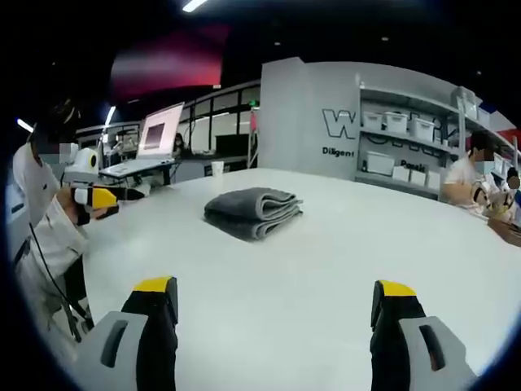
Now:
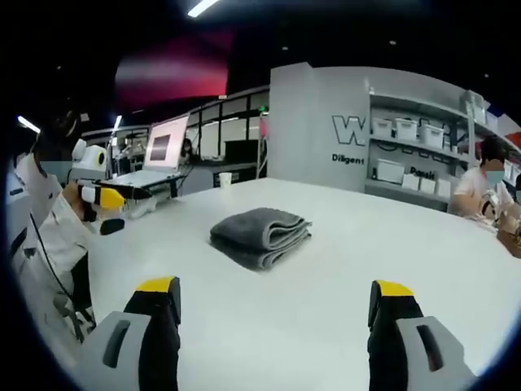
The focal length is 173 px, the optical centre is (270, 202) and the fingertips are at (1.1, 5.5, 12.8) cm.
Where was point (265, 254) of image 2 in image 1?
[258, 224]
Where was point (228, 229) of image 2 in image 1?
[222, 204]
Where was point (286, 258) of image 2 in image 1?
[279, 230]
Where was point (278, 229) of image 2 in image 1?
[270, 201]
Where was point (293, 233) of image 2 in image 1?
[285, 207]
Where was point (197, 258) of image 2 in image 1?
[191, 233]
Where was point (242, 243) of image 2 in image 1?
[237, 215]
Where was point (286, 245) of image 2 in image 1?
[278, 217]
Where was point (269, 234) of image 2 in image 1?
[262, 205]
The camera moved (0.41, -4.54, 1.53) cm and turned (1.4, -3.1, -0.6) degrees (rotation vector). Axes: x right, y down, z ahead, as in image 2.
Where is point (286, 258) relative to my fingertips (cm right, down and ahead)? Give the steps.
Same point in image 1: (279, 230)
Lens distortion: too large to triangulate
Estimated depth: about 34.9 cm
Right of the camera: about 3.3 cm
Down from the camera: about 11.7 cm
From the fingertips = (right, down, depth) - fingertips = (3.3, 11.7, 34.9) - (1.1, 5.5, 12.8) = (2.2, 6.2, 22.1) cm
Between the fingers? no
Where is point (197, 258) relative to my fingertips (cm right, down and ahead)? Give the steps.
Same point in image 1: (191, 233)
Lens distortion: too large to triangulate
Estimated depth: about 32.6 cm
Right of the camera: about -15.4 cm
Down from the camera: about 11.7 cm
From the fingertips = (right, down, depth) - fingertips = (-15.4, 11.7, 32.6) - (1.1, 5.5, 12.8) = (-16.5, 6.2, 19.8) cm
Between the fingers? no
